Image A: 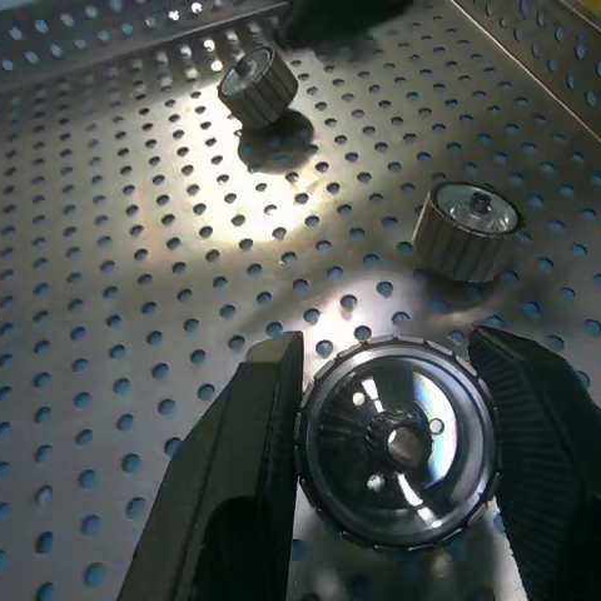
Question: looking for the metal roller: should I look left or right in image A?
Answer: right

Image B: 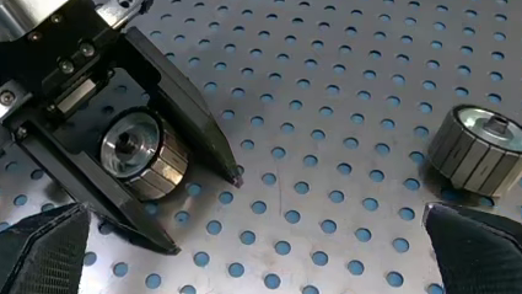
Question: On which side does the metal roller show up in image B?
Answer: right

